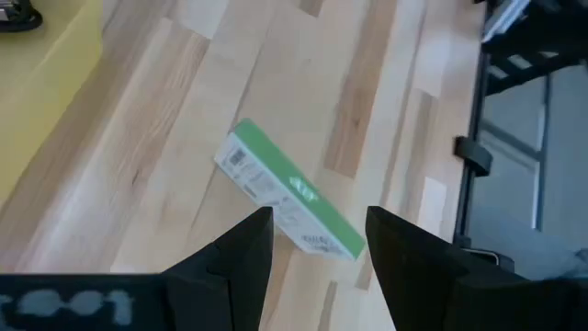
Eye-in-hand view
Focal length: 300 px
> How far to go forward till I'm level with the box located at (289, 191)?
8cm
> left or right of the gripper, the box?
left
